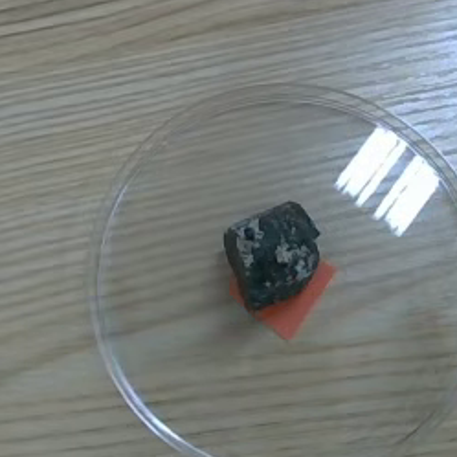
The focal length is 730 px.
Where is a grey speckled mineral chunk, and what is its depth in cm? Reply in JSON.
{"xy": [270, 248], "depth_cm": 16.2}
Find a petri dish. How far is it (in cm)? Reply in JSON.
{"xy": [314, 406], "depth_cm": 16.6}
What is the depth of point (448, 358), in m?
0.17
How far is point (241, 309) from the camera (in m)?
0.17
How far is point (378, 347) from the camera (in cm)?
16.8
